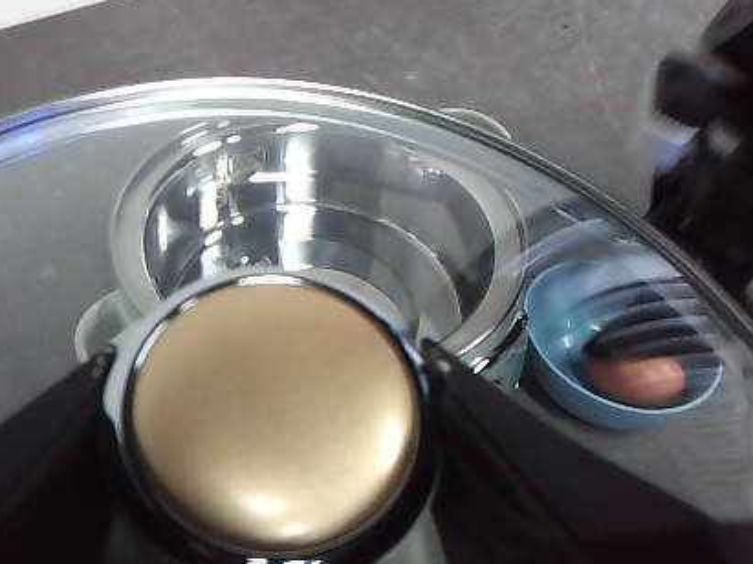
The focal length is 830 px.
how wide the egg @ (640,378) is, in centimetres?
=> 2.8 centimetres
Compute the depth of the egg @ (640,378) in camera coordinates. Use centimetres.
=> 50.0 centimetres
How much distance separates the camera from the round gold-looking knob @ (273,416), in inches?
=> 3.9 inches
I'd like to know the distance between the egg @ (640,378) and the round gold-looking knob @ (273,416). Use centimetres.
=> 46.6 centimetres
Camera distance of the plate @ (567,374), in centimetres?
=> 50.5 centimetres
